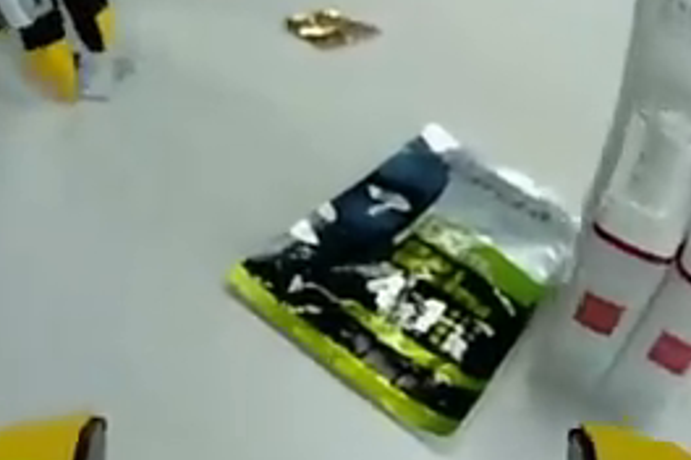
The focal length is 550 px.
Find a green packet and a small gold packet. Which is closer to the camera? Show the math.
Green packet: at (407, 286), depth ≈ 23.5 cm
Small gold packet: at (325, 30), depth ≈ 45.3 cm
Depths: 23.5 < 45.3
Closer to the camera: green packet
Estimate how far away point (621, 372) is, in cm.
16.3
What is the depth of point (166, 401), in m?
0.192
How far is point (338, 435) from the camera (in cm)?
18.3
